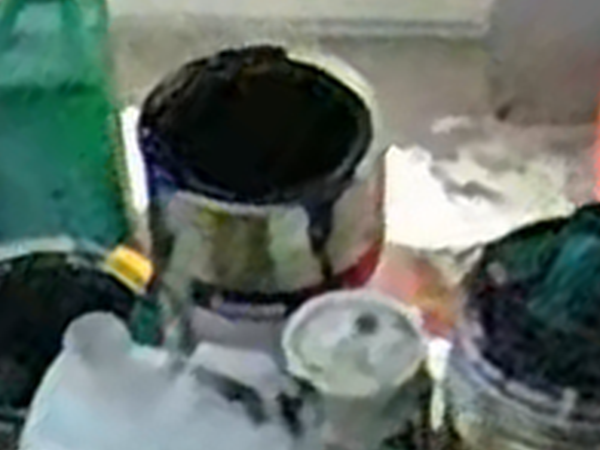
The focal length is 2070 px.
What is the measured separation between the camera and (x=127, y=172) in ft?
2.955

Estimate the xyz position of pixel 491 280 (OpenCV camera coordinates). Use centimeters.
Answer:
(8.1, 2.3, 87.5)

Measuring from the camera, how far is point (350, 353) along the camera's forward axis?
0.870 metres

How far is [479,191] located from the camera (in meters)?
2.439

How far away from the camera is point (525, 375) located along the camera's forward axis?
2.815 ft

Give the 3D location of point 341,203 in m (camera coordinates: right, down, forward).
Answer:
(0.020, -0.010, 0.989)

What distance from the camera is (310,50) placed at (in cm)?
248.4

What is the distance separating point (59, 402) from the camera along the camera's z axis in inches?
28.13

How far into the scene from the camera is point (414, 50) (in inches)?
93.64

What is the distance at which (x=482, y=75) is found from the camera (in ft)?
7.786

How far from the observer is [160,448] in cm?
71.9

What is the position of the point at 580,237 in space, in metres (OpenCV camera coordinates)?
(0.118, 0.005, 0.872)
